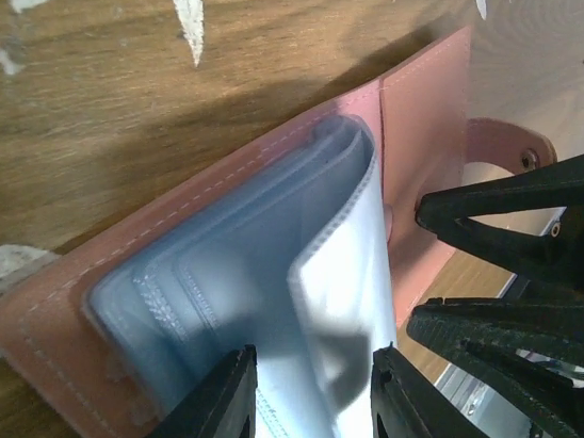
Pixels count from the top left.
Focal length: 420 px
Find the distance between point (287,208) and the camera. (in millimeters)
88 mm
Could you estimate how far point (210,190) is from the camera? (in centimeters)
8.6 cm
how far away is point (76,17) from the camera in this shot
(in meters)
0.063 m
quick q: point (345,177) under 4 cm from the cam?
no
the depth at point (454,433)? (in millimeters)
55 mm
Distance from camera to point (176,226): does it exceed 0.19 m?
no
